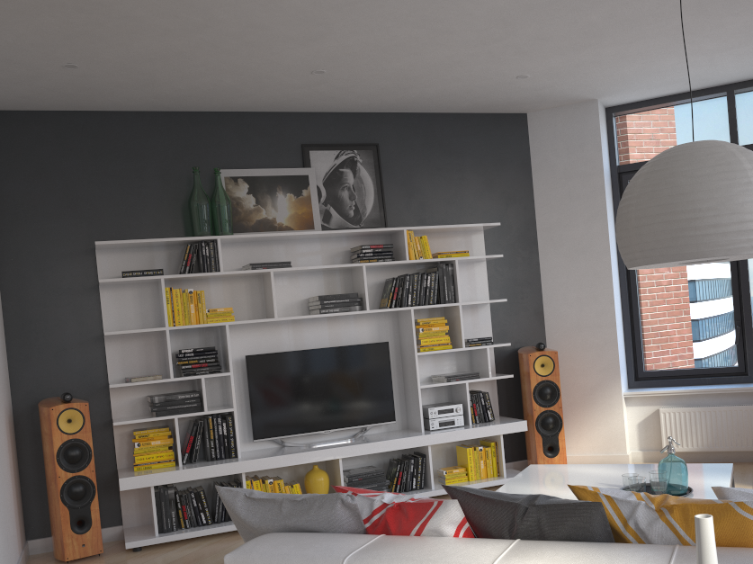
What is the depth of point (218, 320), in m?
5.638
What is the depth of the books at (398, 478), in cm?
601.6
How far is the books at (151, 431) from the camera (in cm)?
555.0
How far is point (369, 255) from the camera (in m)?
6.070
